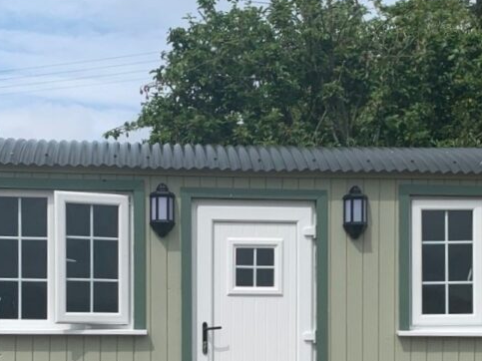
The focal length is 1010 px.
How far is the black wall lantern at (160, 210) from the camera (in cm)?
595.7
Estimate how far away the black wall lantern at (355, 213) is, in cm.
602.3
